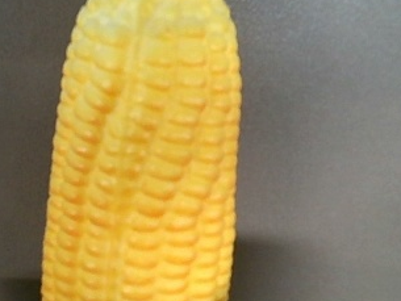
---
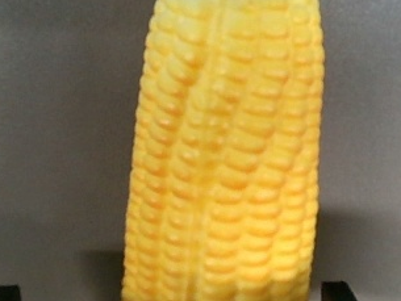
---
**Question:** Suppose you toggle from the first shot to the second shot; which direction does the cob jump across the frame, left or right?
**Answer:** right

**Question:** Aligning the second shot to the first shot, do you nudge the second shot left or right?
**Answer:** left

